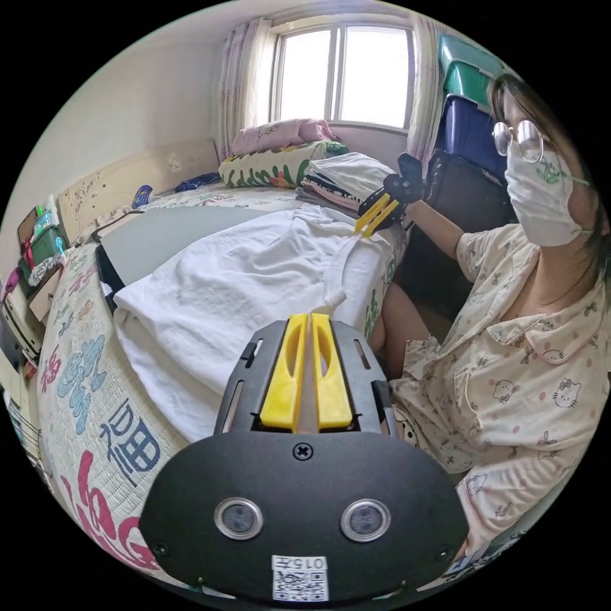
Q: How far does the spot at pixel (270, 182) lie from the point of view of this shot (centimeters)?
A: Maybe 104.7 centimeters.
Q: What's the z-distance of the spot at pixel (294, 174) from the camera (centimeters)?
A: Maybe 91.2 centimeters.
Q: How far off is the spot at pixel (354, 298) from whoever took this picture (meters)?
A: Roughly 0.261 meters from the viewpoint.
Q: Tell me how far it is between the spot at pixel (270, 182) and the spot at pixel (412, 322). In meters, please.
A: That's roughly 1.226 meters.
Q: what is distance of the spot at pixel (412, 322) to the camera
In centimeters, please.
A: It's 55.8 centimeters away.
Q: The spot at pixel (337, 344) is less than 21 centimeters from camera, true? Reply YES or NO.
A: YES.
